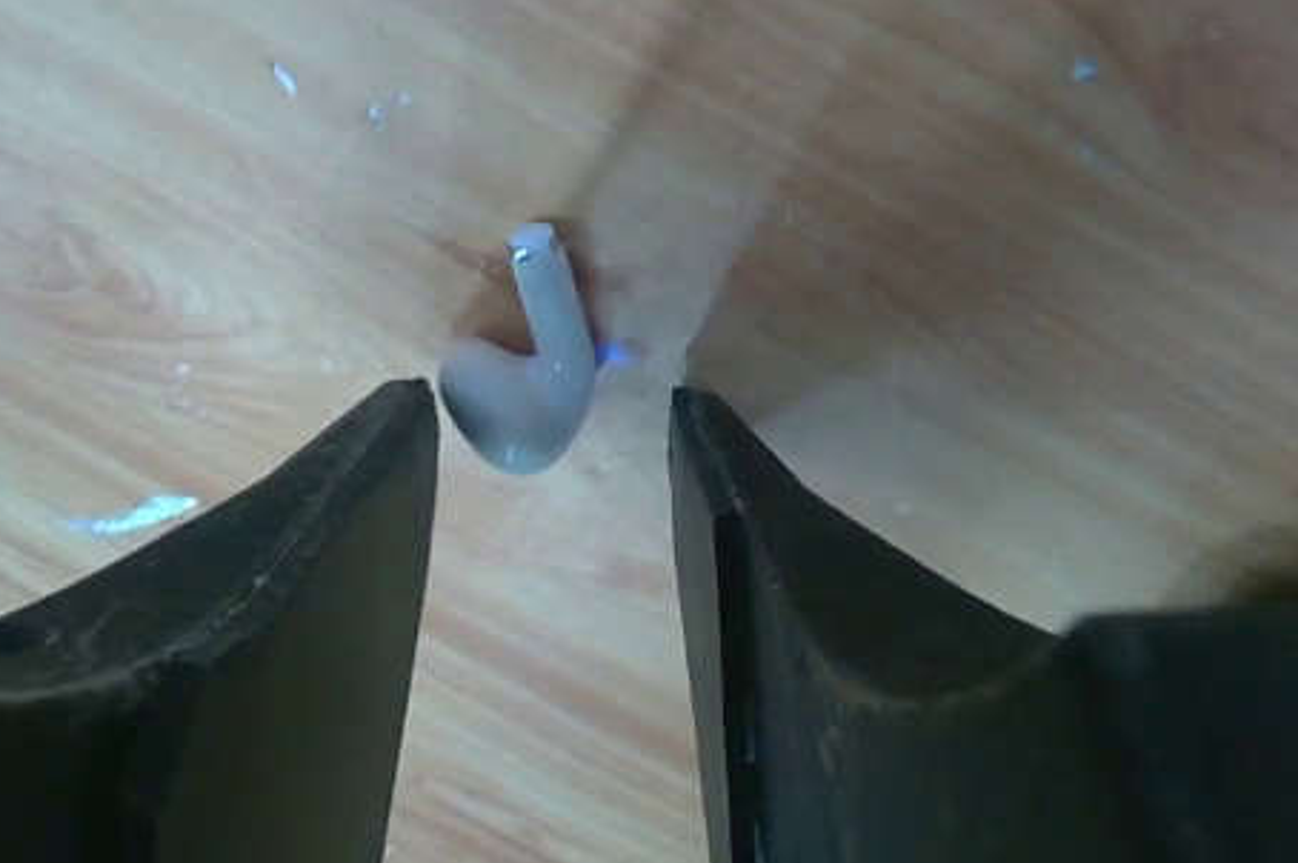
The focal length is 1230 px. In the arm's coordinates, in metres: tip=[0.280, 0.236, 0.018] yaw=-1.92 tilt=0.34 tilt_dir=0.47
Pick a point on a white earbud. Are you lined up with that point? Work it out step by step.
White earbud: pixel (513, 395)
Where the gripper would land: (562, 395)
Gap right in the picture ≈ -0.006 m
Gap up in the picture ≈ -0.001 m
Picture right, in the arm's axes = (cos(yaw), sin(yaw)) = (cos(-1.92), sin(-1.92)) = (-0.342, -0.940)
Picture up, in the arm's axes = (-sin(yaw), cos(yaw)) = (0.940, -0.342)
Move = gap right × picture right + gap up × picture up = -0.006 × (-0.342, -0.940) + (-0.001) × (0.940, -0.342) = (0.001, 0.006) m
Goal = tip + move = (0.280, 0.236) + (0.001, 0.006) = (0.281, 0.242) m
Length of the move = √(0.001² + 0.006²) = 0.006 m
Lined up (within 0.02 m)? 0.006 < 0.02, so yes
